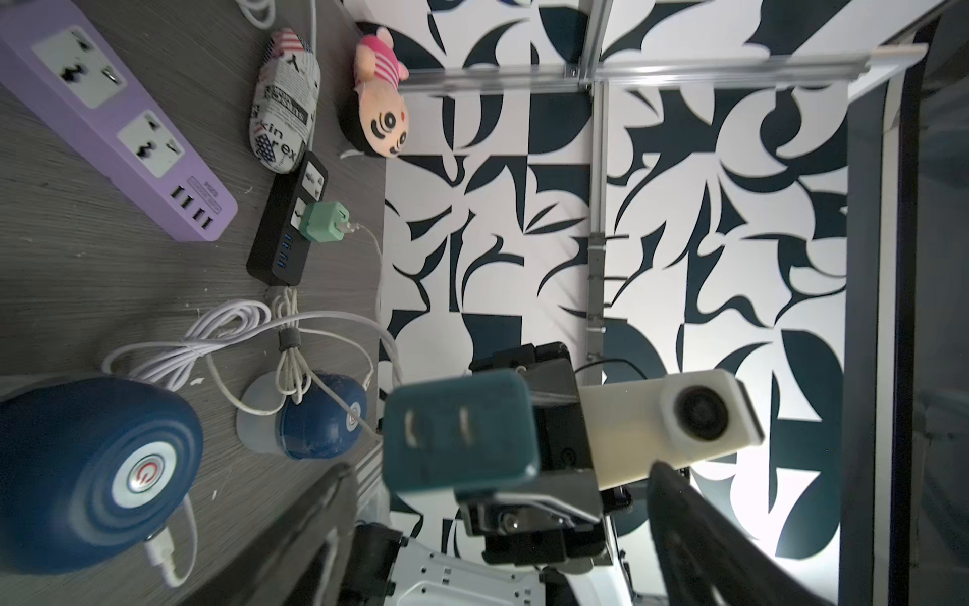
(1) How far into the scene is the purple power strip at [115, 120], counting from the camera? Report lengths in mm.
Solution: Somewhere near 226 mm.
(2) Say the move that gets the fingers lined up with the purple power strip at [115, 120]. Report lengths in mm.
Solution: 253 mm left and 81 mm up should do it.
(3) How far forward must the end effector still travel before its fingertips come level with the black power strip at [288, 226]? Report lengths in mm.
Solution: 319 mm from the fingertips.
